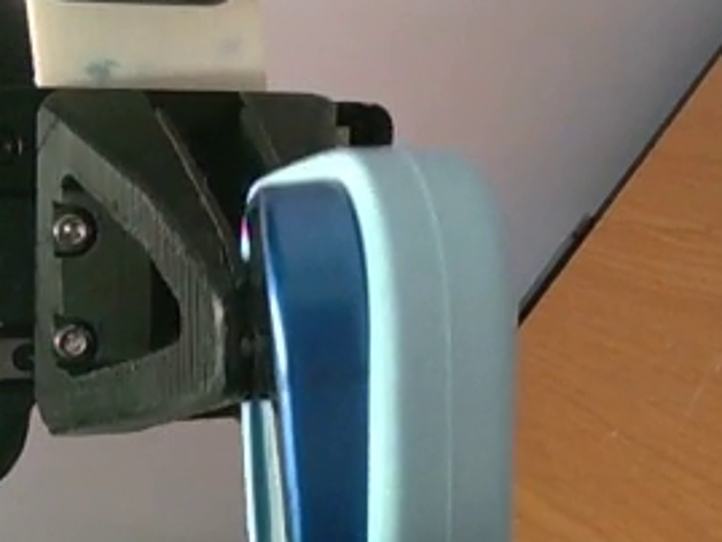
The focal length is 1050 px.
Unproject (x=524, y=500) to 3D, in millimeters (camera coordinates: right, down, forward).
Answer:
(85, 121, 570)

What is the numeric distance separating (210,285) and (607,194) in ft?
1.947

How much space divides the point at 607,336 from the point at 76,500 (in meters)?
0.352

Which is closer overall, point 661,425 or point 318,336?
point 318,336

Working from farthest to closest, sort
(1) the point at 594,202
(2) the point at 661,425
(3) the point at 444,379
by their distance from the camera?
(1) the point at 594,202 > (2) the point at 661,425 > (3) the point at 444,379

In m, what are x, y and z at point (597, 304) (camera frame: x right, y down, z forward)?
(0.134, 0.019, 0.625)

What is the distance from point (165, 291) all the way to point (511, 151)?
555mm

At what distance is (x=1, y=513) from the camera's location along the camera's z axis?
0.666m

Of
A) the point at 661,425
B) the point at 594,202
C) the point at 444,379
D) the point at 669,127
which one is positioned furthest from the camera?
the point at 594,202

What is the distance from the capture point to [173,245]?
15.6cm

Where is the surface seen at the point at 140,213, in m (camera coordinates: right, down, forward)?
(-0.035, -0.009, 0.165)

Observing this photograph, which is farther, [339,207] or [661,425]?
[661,425]

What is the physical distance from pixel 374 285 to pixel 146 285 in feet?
0.391

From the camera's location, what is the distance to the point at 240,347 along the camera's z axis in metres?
0.142

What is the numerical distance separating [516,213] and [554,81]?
9.2cm

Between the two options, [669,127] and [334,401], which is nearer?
[334,401]

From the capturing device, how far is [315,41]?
0.669m

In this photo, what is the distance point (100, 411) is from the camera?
7.24 inches

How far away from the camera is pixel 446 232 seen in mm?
80

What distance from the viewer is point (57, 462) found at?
671 mm

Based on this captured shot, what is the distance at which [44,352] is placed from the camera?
19.6cm

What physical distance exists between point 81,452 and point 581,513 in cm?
32.3

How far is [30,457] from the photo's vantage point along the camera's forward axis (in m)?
0.665
